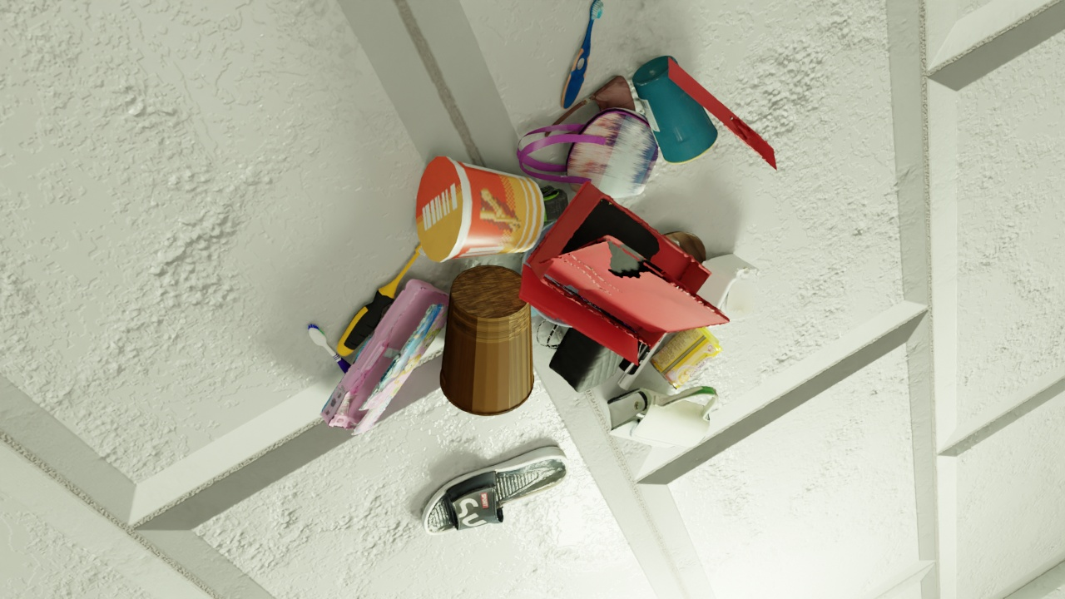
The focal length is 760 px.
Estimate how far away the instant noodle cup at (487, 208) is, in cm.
93.6
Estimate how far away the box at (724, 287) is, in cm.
115.9
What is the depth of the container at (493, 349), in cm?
101.0
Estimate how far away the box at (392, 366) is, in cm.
101.9
